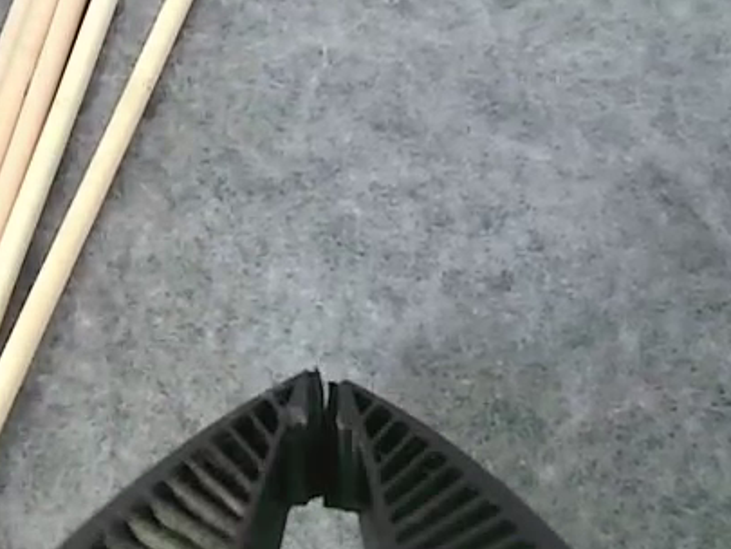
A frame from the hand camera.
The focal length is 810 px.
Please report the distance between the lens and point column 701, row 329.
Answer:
Approx. 163 mm.
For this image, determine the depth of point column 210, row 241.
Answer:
Approx. 180 mm.
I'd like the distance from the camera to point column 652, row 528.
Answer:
Approx. 152 mm.
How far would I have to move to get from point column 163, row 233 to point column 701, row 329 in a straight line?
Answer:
Approx. 116 mm.
